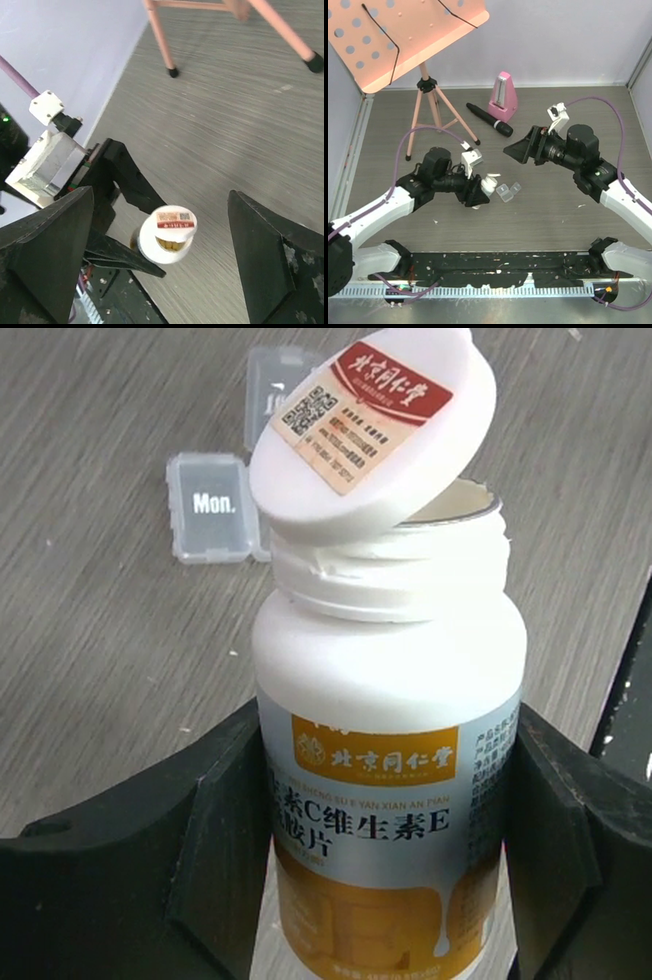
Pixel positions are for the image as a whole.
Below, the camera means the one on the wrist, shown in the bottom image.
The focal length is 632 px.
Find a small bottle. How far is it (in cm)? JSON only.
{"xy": [390, 703], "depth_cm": 9.4}
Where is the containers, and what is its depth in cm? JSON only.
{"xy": [212, 505], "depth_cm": 23.3}
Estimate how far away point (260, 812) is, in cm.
12.3
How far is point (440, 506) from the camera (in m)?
0.095
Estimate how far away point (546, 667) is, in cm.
30.7
